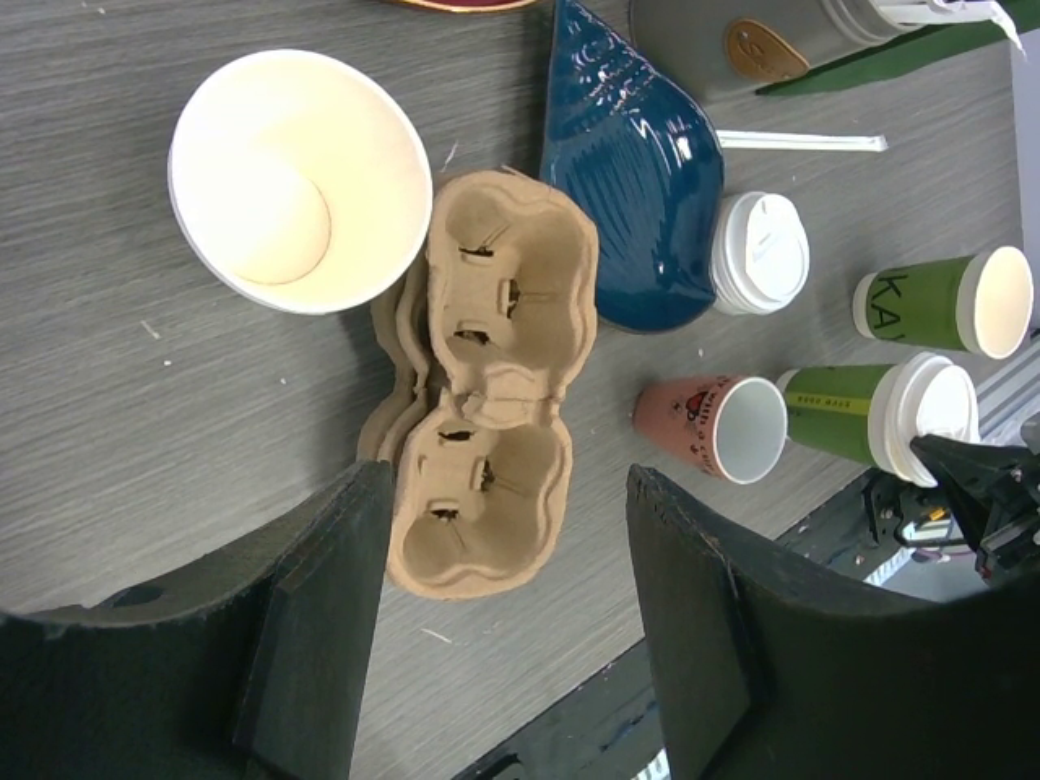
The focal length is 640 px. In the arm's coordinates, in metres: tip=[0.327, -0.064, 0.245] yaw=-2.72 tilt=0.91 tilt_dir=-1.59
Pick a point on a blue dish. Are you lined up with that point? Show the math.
Blue dish: pixel (634, 153)
Where the gripper would land if lowered vertically: (310, 398)
Offset right in the picture ≈ 0.205 m
Offset up in the picture ≈ 0.154 m
Picture right, in the arm's axes = (cos(yaw), sin(yaw)) = (cos(-2.72), sin(-2.72)) = (-0.912, -0.409)
Picture up, in the arm's axes = (-sin(yaw), cos(yaw)) = (0.409, -0.912)
Move = offset right · picture right + offset up · picture up = 0.205 · (-0.912, -0.409) + 0.154 · (0.409, -0.912) = (-0.124, -0.224) m
Goal = tip + move = (0.327, -0.064) + (-0.124, -0.224) = (0.203, -0.288) m
Distance to move = √((-0.124)² + (-0.224)²) = 0.256 m
Lined up (within 0.02 m)? 0.256 ≥ 0.02, so no
